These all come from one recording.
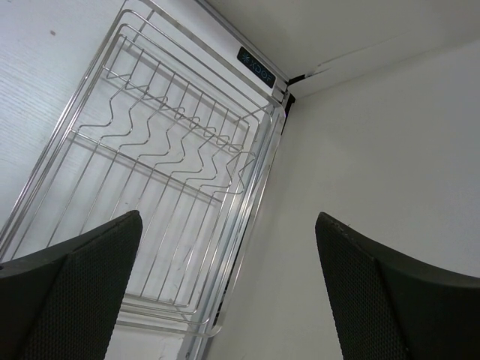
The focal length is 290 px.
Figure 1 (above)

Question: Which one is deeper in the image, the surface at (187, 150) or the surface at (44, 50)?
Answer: The surface at (187, 150)

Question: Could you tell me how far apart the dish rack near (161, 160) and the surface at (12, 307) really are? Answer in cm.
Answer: 45.4 cm

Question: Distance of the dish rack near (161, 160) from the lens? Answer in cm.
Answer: 50.5 cm

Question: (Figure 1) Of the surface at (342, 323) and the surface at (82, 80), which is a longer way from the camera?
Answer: The surface at (82, 80)

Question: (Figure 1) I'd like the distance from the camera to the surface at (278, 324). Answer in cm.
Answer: 50.1 cm

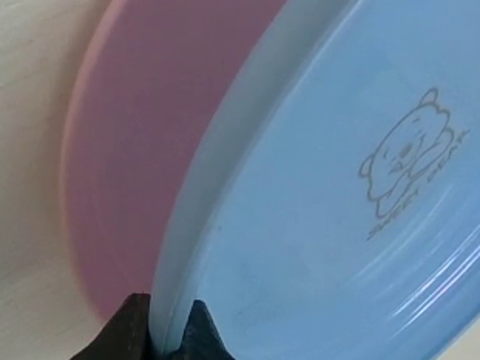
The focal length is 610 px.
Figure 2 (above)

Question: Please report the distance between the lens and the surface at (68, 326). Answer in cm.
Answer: 22.6 cm

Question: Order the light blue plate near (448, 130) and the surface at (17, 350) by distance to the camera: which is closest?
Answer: The light blue plate near (448, 130)

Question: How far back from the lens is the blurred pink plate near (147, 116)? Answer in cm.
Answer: 21.6 cm

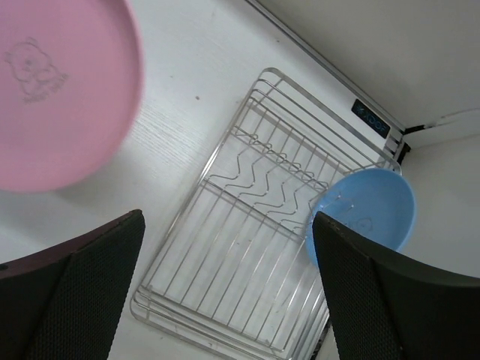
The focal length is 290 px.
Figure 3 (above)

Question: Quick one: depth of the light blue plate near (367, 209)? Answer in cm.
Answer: 49.0 cm

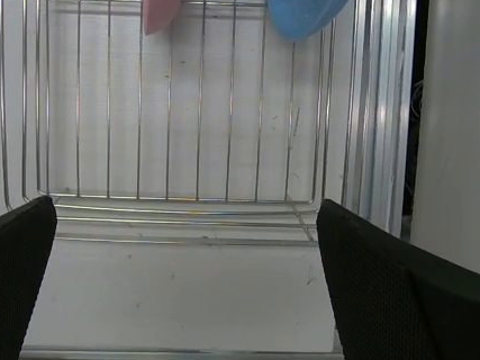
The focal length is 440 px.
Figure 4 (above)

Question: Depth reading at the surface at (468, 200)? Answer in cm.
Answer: 43.0 cm

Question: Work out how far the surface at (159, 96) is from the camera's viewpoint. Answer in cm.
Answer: 44.8 cm

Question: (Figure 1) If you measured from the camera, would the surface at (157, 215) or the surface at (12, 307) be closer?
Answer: The surface at (12, 307)

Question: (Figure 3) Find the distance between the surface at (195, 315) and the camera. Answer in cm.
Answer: 49.3 cm

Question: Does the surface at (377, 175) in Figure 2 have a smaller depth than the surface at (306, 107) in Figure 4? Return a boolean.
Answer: True

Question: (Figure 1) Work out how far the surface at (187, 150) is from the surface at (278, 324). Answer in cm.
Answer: 34.5 cm

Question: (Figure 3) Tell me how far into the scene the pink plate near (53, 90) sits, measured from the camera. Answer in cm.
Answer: 24.7 cm

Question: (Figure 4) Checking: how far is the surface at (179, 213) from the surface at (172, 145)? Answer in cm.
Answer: 7.3 cm

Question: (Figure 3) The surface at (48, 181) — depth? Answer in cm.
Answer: 24.3 cm

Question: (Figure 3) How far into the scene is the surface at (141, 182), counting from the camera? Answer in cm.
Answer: 47.6 cm

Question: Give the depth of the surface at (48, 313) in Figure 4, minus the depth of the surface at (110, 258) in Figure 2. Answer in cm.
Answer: 25.6 cm

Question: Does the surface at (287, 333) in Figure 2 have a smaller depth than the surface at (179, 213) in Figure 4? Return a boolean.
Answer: True

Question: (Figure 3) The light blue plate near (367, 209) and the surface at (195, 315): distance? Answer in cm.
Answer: 34.0 cm

